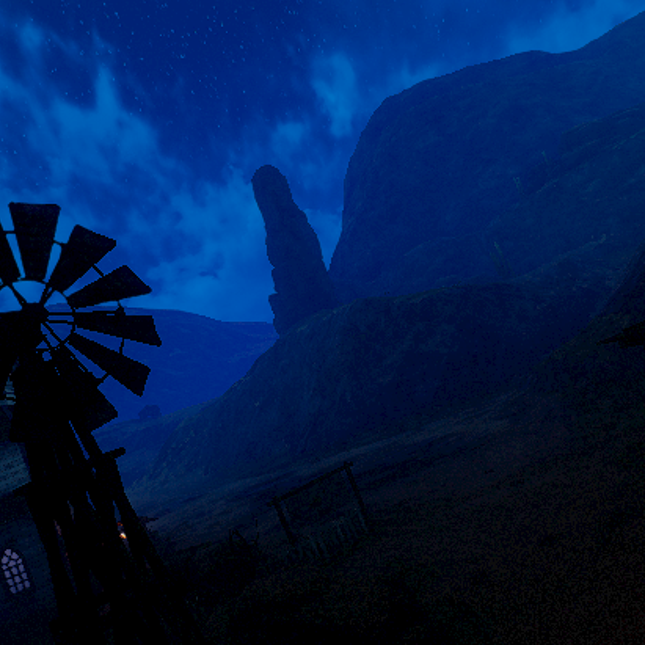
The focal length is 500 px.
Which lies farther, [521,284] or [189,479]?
[189,479]

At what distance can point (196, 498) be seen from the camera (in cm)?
4538

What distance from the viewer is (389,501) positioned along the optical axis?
19.3 m

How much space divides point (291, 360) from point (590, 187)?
43.3 m

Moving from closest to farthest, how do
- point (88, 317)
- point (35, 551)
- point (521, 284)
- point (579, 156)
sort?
point (88, 317), point (35, 551), point (521, 284), point (579, 156)

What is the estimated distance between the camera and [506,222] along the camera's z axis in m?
76.5

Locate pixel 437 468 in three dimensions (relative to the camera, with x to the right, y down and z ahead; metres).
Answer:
(5.11, 6.53, 21.78)

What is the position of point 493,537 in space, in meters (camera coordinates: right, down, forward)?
(4.38, 5.51, 12.38)

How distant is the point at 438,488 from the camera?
18.5 m

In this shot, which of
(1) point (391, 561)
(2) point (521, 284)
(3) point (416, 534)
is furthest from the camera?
(2) point (521, 284)

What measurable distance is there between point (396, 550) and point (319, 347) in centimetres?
4564

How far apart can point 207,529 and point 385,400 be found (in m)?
20.2

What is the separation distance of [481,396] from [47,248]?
120 feet

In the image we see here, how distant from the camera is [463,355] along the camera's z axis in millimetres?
41715

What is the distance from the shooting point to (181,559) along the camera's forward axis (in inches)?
687

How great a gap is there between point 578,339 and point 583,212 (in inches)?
1609

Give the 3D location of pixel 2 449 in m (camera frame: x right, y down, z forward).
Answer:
(-13.46, 5.43, 20.79)

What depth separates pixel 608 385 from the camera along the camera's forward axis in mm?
23623

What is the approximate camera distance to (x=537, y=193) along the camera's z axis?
240 feet

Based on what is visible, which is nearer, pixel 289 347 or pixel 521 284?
pixel 521 284

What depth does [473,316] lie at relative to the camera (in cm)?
4497

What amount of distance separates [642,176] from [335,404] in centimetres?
4502
